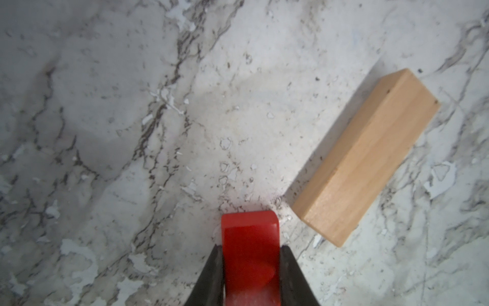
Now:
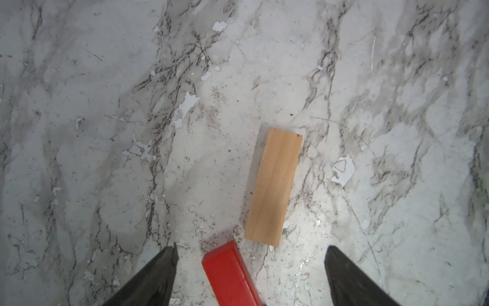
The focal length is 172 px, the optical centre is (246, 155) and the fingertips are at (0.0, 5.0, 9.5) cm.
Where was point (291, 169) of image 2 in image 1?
[405, 147]
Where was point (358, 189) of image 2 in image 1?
[445, 209]
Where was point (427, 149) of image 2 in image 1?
out of view
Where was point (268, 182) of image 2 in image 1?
[368, 151]
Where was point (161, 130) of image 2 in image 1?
out of view
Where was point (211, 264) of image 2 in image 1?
[236, 235]
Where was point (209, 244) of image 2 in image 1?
[233, 207]
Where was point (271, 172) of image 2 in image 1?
[378, 138]
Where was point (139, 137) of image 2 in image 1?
out of view
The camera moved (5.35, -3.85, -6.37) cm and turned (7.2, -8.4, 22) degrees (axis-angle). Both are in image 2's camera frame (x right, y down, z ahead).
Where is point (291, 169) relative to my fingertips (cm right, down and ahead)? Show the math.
Match in image 1: (405, 147)
Lens distortion: small
Without the rotation = (405, 147) rotated by (-7.2, 8.4, -22) degrees = (441, 96)
Disparity in x = 441 - 291 = 150 px
Pixels from centre = 441 - 246 = 195 px
Depth = (focal length * move right - pixels from centre * move ahead) / disparity = (172 * 5.35 - 195 * (-6.37)) / 150 = (920.2 - (-1242.15)) / 150 = 2162.35 / 150 = 14.4 cm
Right of the camera = (x - centre x) * depth / focal length = (291 - 246) * 14.4 / 172 = 3.8 cm
Down from the camera = (y - centre y) * depth / focal length = (169 - 155) * 14.4 / 172 = 1.2 cm
Offset = (right, down, depth) - fingertips = (3.8, 1.2, 14.4) - (0.0, 5.0, 9.5) = (3.8, -3.8, 4.9) cm
If I closed now, would that point be between the fingertips? no
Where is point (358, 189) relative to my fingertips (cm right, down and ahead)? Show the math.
Match in image 1: (445, 209)
Lens distortion: small
Without the rotation = (445, 209) rotated by (-7.2, 8.4, -22) degrees = (535, 142)
Disparity in x = 535 - 358 = 177 px
Pixels from centre = 535 - 246 = 289 px
Depth = (focal length * move right - pixels from centre * move ahead) / disparity = (172 * 5.35 - 289 * (-6.37)) / 177 = (920.2 - (-1840.93)) / 177 = 2761.13 / 177 = 15.6 cm
Right of the camera ~ 10.2 cm
Down from the camera ~ 2.8 cm
Offset = (right, down, depth) - fingertips = (10.2, 2.8, 15.6) - (0.0, 5.0, 9.5) = (10.2, -2.2, 6.1) cm
If I closed now, would that point be between the fingertips? no
